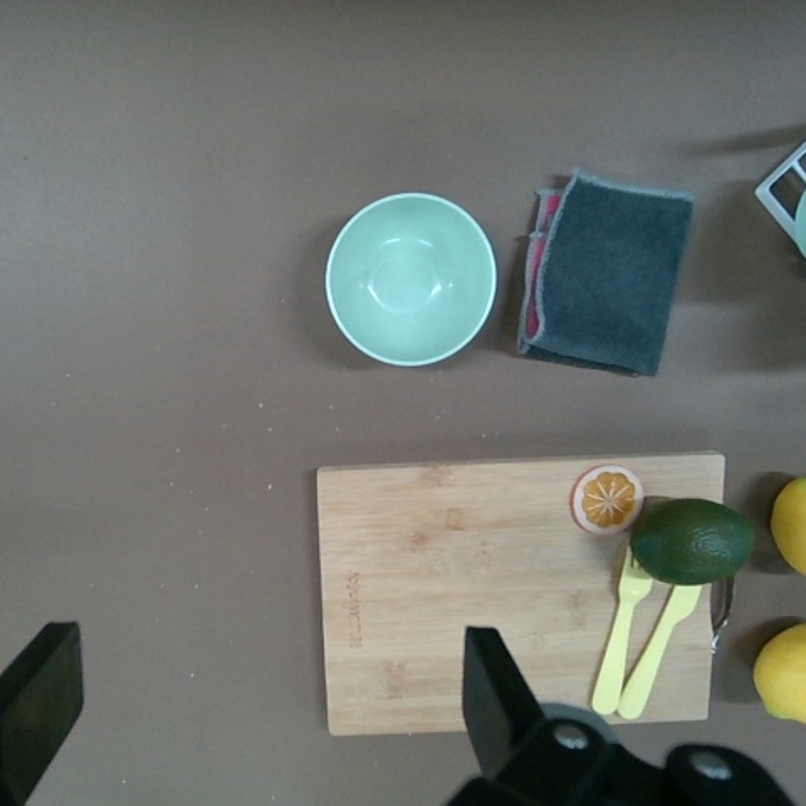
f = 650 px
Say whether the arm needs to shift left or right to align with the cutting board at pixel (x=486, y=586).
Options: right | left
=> right
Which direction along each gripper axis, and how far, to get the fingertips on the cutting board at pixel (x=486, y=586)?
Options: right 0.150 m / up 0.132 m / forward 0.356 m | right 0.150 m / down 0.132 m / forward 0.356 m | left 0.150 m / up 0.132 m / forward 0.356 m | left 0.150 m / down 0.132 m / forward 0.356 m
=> right 0.150 m / down 0.132 m / forward 0.356 m
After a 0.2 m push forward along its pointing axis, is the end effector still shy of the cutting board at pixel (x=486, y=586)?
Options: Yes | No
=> Yes
